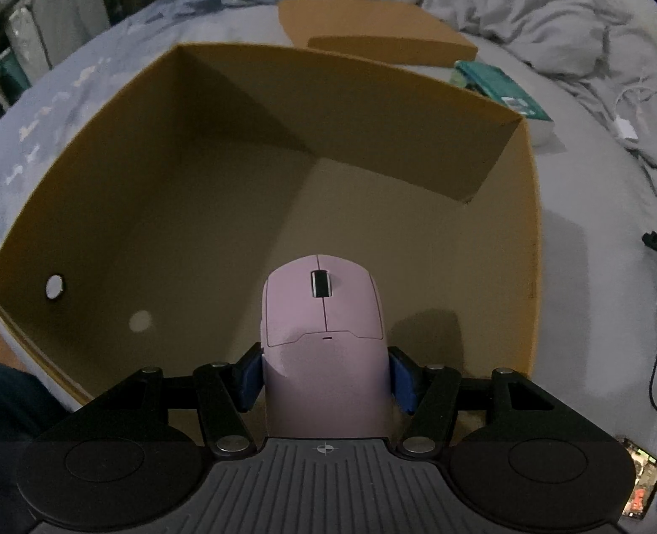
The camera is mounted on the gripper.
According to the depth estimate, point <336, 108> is 0.24 m from the camera.
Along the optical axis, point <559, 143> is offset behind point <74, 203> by 0.20 m.
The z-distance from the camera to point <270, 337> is 0.12 m.
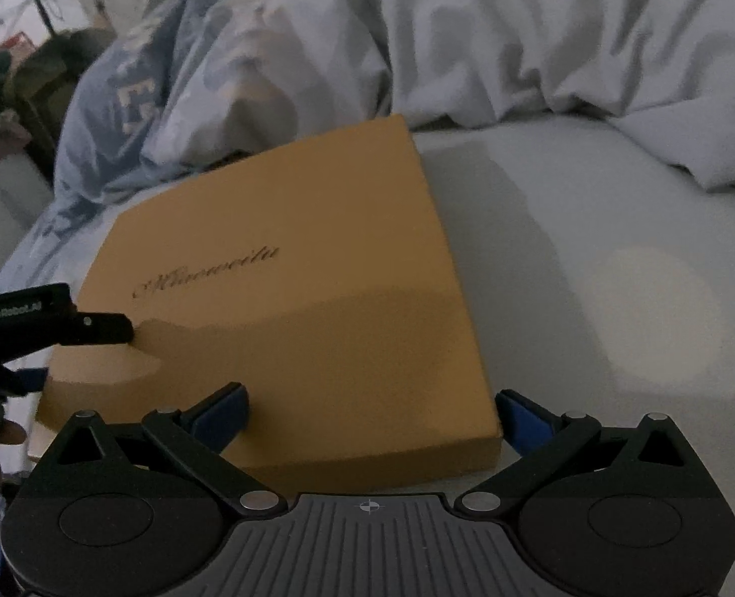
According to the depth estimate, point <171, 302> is 0.18 m from the camera.
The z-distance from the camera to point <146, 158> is 0.43 m.
